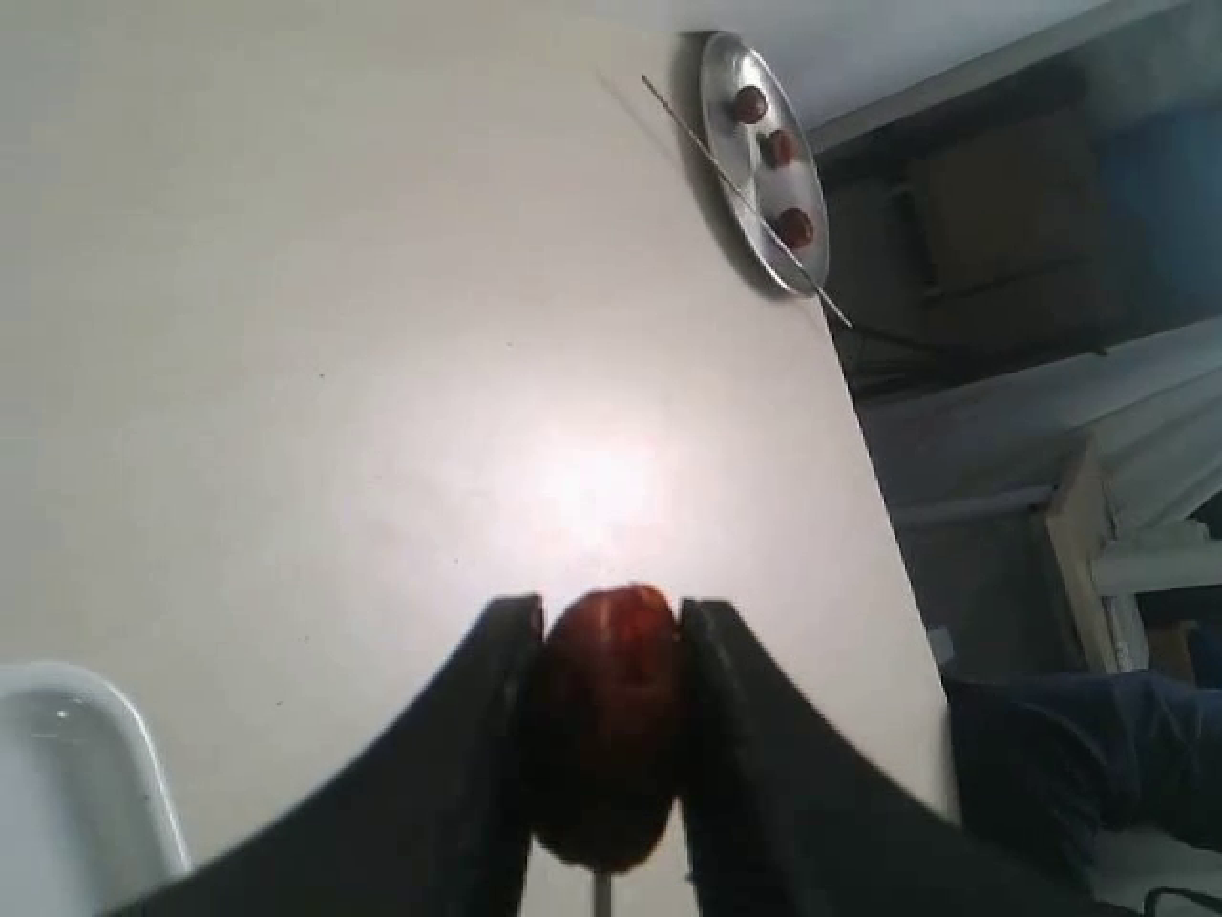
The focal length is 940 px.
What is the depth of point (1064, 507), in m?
1.56
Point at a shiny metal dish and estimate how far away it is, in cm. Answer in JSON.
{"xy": [732, 67], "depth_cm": 70.1}
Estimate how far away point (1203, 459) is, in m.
1.82
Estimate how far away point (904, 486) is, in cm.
210.8
